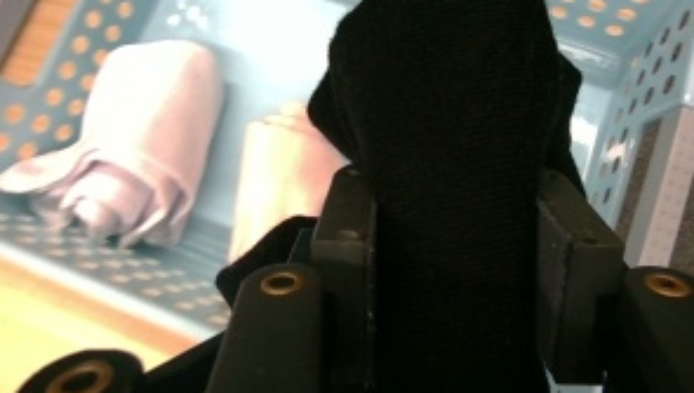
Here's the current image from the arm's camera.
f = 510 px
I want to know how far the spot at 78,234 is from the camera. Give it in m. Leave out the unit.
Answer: 0.264
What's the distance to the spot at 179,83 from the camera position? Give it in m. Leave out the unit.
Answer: 0.256
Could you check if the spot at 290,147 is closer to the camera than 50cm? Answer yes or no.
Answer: yes
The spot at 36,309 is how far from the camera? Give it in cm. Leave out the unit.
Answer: 29.9
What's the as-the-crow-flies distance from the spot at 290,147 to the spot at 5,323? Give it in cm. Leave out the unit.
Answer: 19.2
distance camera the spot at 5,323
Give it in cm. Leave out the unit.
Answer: 30.0
